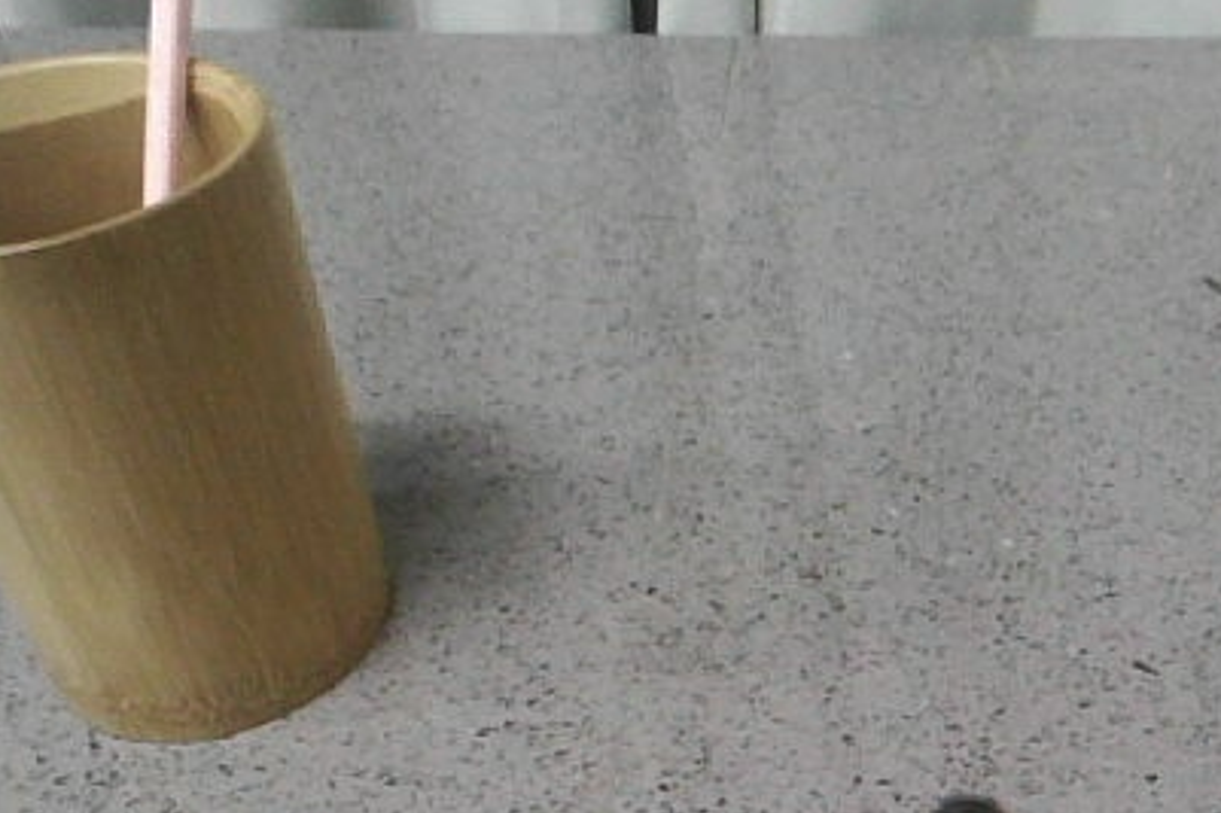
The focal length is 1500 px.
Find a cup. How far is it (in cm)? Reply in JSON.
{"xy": [114, 376], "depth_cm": 27.4}
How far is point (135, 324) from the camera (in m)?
0.271
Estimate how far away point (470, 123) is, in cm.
56.8
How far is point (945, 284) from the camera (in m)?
0.483
